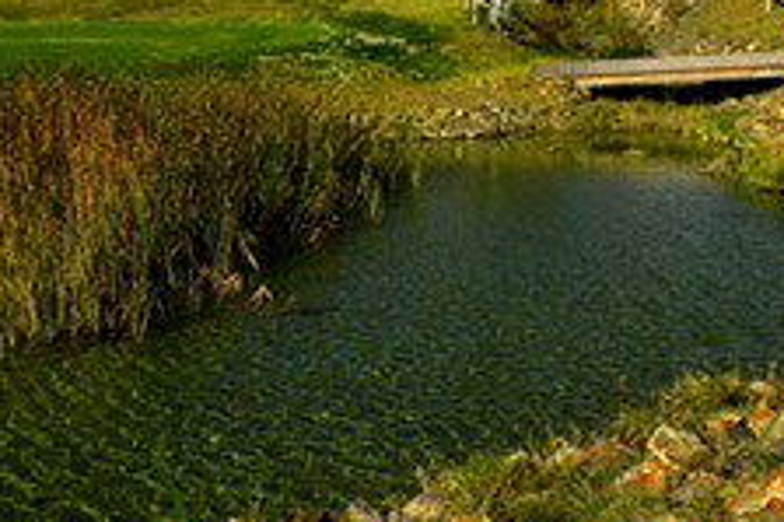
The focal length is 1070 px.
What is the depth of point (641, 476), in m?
6.99
